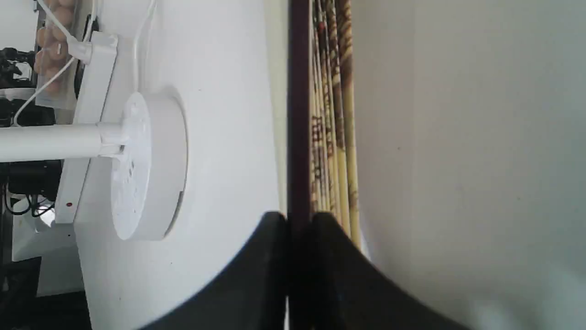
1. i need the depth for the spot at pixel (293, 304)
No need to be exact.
103 millimetres from the camera.
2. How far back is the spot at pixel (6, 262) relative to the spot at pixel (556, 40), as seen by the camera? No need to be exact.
Something like 1139 millimetres.
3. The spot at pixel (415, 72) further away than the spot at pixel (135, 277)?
no
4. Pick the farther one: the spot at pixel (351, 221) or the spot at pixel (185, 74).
The spot at pixel (185, 74) is further.
